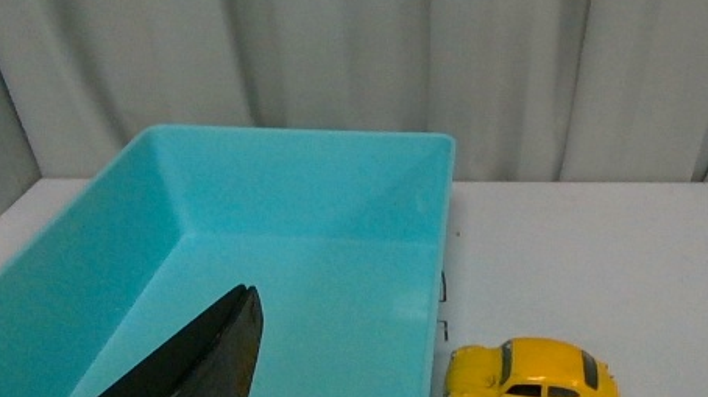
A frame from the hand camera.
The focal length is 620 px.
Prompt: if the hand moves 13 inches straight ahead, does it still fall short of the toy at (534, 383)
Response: no

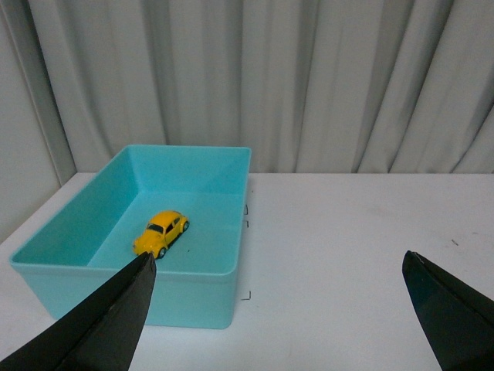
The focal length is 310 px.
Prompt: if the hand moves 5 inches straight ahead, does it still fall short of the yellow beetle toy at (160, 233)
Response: yes

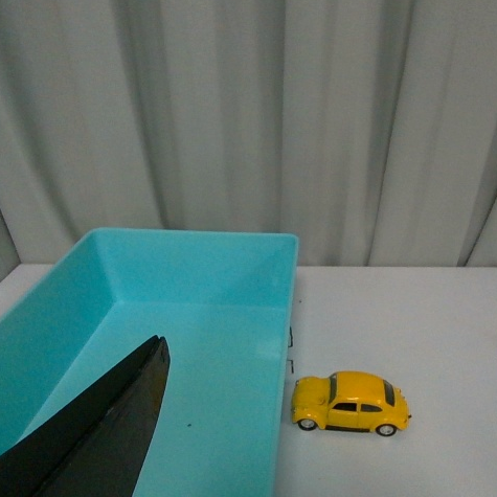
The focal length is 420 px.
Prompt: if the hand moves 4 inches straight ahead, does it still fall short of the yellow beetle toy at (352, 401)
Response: yes

